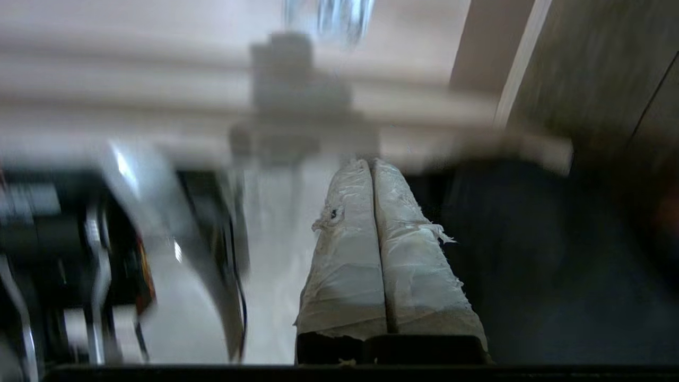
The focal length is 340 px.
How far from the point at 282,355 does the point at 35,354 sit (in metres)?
0.559

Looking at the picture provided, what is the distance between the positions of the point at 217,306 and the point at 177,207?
0.637 feet

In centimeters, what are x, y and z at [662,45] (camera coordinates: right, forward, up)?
(30.0, 31.7, 13.7)

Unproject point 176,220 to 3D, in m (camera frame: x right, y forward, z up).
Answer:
(-0.262, 0.545, -0.045)

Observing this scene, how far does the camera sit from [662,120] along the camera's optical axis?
0.318 metres

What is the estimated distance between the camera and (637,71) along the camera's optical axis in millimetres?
339

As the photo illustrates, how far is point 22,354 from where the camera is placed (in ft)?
1.950

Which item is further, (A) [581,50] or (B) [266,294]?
(B) [266,294]

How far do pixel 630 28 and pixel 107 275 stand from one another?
0.790 metres

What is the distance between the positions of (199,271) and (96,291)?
186 mm

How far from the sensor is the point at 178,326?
57.9 centimetres

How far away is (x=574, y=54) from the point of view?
0.400 m

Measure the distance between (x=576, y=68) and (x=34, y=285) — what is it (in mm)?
842

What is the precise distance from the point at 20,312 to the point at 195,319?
0.931ft

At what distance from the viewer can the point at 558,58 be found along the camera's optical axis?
41.6 cm

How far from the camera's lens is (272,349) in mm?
958

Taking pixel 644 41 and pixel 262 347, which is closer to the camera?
pixel 644 41

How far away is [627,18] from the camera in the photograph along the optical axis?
1.134ft

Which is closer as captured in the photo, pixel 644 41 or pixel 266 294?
pixel 644 41

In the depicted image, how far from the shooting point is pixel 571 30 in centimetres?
40.2

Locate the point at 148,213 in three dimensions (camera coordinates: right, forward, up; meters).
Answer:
(-0.289, 0.514, -0.031)
